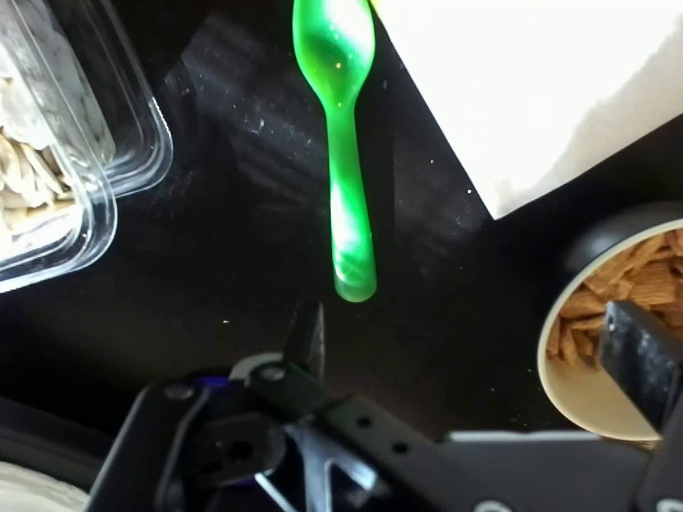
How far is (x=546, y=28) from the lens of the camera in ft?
0.707

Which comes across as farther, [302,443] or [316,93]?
[316,93]

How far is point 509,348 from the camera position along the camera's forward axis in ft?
0.969

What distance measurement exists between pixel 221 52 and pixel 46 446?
235 mm

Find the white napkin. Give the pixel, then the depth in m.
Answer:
(514, 84), 0.227 m

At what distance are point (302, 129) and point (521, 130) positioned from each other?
0.331 feet

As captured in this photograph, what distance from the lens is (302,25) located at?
0.207m

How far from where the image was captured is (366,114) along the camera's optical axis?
0.782 feet

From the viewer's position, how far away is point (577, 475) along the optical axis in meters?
0.085

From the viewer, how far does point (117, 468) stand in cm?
8.9

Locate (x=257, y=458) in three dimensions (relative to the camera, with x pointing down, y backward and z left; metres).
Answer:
(0.045, -0.117, 0.019)

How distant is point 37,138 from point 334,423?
0.552 feet

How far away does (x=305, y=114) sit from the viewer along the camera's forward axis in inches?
9.41

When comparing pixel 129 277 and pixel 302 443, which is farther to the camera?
pixel 129 277

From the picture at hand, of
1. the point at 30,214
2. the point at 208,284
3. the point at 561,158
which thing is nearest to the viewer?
the point at 30,214

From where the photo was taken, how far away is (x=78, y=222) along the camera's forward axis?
0.642 feet

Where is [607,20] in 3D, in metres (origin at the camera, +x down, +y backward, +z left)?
(-0.098, -0.213, -0.111)

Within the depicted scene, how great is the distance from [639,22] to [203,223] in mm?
218

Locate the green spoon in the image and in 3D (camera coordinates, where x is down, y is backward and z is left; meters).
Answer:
(345, 170), at (-0.039, -0.241, -0.002)
